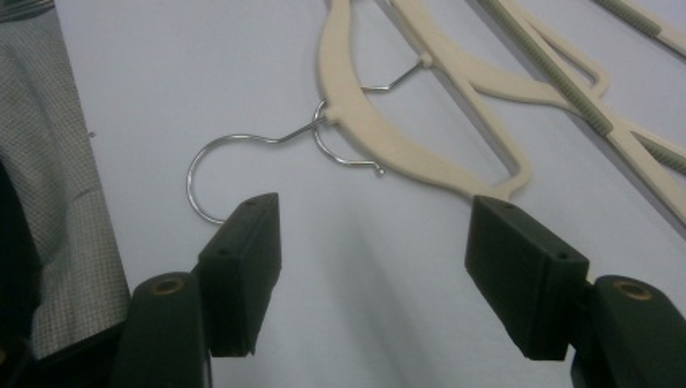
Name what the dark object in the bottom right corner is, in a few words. A black gripper finger
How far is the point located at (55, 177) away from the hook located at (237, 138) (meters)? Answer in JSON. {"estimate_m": 0.152}
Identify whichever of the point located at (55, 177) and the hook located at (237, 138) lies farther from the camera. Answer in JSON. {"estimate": "point located at (55, 177)"}
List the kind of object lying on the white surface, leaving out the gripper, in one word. Hangers
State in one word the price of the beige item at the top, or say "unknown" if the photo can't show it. Unknown
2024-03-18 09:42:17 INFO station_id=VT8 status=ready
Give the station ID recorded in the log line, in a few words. Station ID VT8
